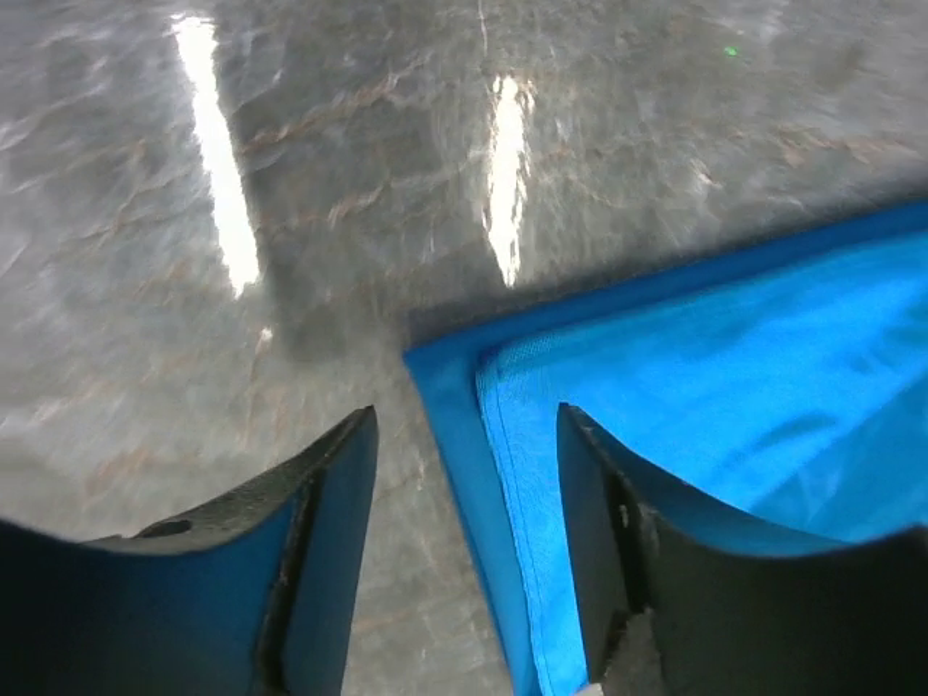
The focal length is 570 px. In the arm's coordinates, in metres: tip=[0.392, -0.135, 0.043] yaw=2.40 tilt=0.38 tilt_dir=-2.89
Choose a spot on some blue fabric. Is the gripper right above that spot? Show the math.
Blue fabric: pixel (761, 370)
Where the gripper would land: (449, 370)
Gap right in the picture ≈ 0.114 m
Gap up in the picture ≈ -0.019 m
Picture right, in the arm's axes = (cos(yaw), sin(yaw)) = (cos(2.40), sin(2.40)) = (-0.737, 0.675)
Picture up, in the arm's axes = (-sin(yaw), cos(yaw)) = (-0.675, -0.737)
Move = gap right × picture right + gap up × picture up = 0.114 × (-0.737, 0.675) + (-0.019) × (-0.675, -0.737) = (-0.071, 0.091) m
New position = tip + move = (0.392, -0.135) + (-0.071, 0.091) = (0.321, -0.044) m
Length of the move = √((-0.071)² + 0.091²) = 0.115 m
Lined up (within 0.02 m)? 0.115 ≥ 0.02, so no
